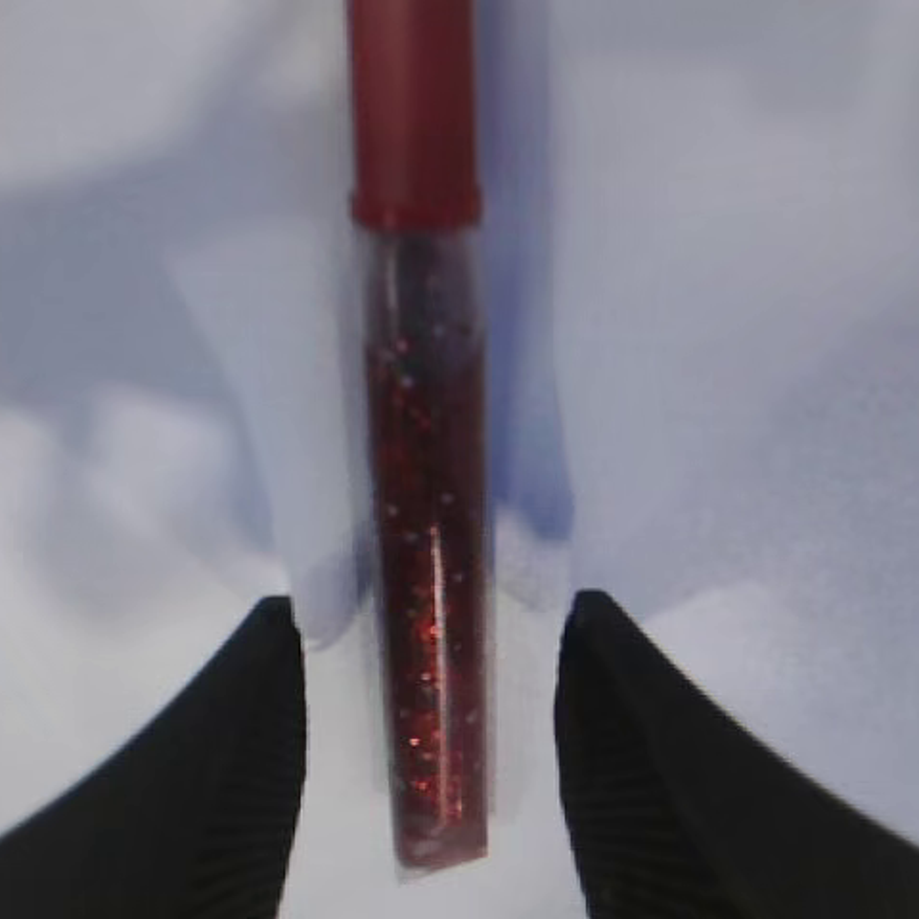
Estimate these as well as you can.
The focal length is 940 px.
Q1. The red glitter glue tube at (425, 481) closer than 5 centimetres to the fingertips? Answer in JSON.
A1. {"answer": true}

